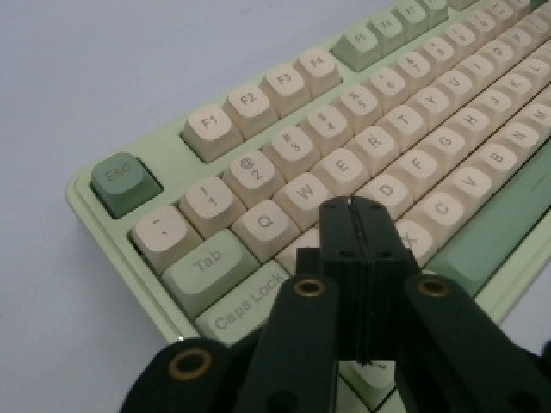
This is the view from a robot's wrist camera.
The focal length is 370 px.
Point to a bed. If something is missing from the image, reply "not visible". not visible
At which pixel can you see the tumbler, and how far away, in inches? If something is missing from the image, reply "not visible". not visible
